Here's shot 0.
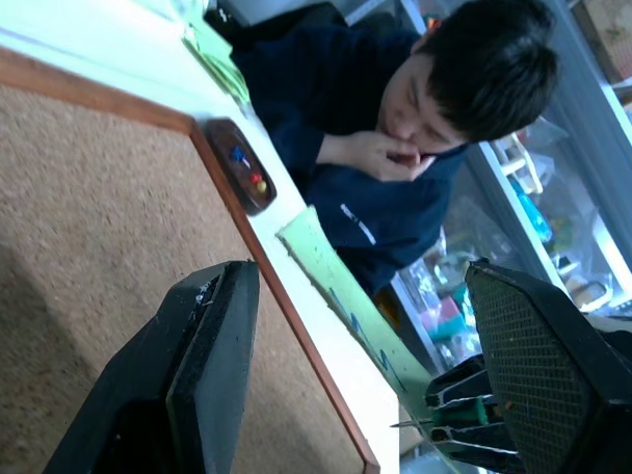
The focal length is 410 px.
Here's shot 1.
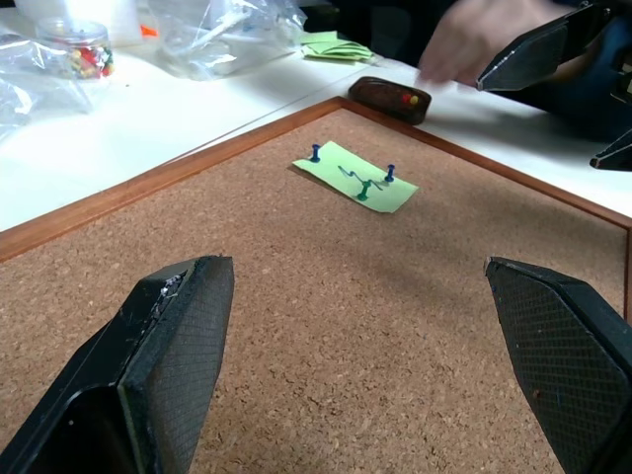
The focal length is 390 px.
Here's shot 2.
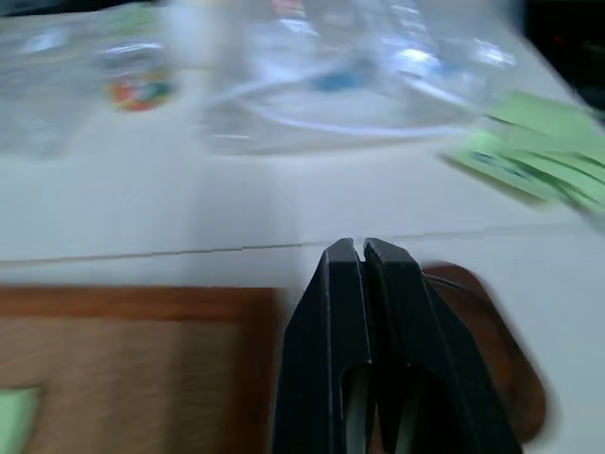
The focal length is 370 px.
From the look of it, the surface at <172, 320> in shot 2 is 0.192 m from the camera.
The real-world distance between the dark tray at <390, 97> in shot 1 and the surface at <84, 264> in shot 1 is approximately 0.366 m.
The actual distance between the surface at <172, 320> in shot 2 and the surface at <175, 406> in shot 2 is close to 0.042 m.
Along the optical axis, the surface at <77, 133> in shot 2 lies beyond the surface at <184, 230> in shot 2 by 0.067 m.
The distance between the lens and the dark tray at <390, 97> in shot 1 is 0.441 m.
